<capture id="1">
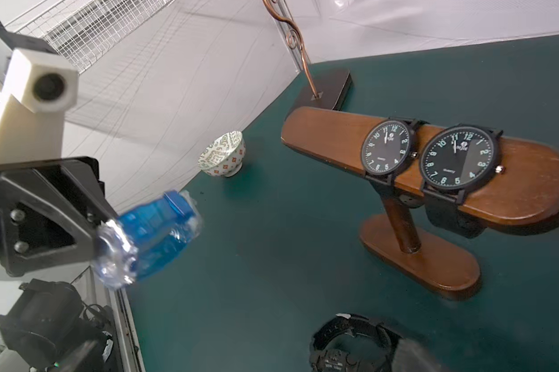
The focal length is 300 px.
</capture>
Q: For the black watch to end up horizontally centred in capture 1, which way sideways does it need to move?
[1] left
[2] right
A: [1]
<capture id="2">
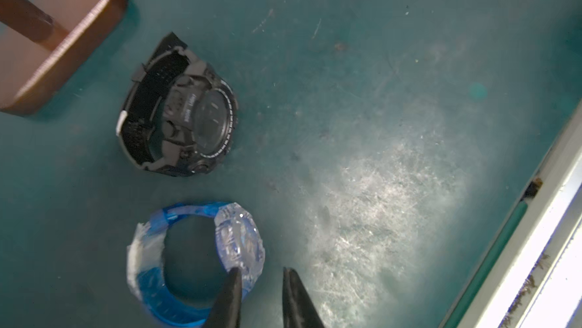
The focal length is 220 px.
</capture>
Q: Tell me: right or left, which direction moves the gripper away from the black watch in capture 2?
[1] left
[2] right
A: [2]
